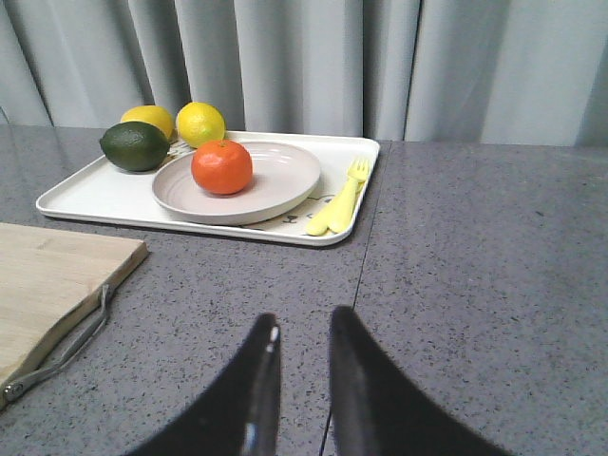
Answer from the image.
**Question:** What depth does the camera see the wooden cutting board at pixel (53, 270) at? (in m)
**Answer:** Somewhere near 0.425 metres.

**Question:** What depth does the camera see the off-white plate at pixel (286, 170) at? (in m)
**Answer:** Somewhere near 0.608 metres.

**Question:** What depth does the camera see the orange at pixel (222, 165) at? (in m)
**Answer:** Somewhere near 0.521 metres.

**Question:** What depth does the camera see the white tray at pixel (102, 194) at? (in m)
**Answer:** Somewhere near 0.581 metres.

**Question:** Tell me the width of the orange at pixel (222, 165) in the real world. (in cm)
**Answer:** 6.9 centimetres or so.

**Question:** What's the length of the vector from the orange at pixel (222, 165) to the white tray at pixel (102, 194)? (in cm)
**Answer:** approx 17.2 centimetres

